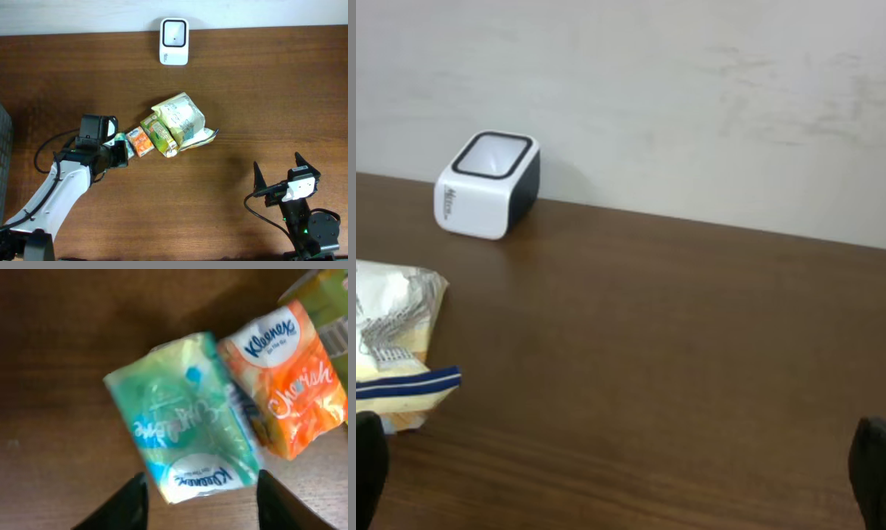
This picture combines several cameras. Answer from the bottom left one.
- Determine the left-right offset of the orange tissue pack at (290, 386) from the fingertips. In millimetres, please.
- That's 47 millimetres to the right.
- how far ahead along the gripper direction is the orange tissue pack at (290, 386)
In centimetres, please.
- Still 4.5 centimetres.
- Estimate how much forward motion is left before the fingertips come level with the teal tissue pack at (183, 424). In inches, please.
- 1.1 inches in the pointing direction.
